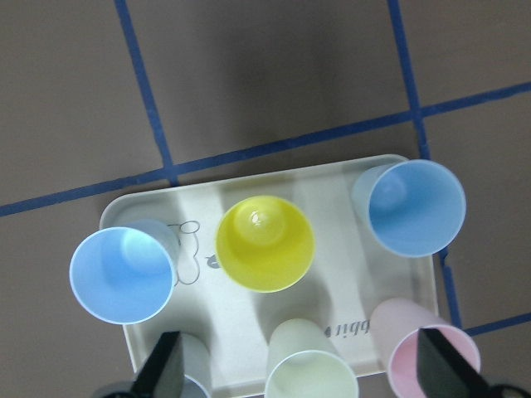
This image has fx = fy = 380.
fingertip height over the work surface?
I'd estimate 224 mm.
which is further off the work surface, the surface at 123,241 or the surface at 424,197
It's the surface at 424,197.
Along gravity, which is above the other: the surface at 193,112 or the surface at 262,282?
The surface at 262,282 is higher.
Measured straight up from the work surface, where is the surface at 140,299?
Its height is 60 mm.
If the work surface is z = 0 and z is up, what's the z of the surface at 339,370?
Its height is 70 mm.
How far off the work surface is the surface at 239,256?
Its height is 52 mm.
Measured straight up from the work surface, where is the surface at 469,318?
Its height is 0 mm.
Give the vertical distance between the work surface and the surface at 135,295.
It's 55 mm up.
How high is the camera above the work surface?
The camera is at 372 mm.
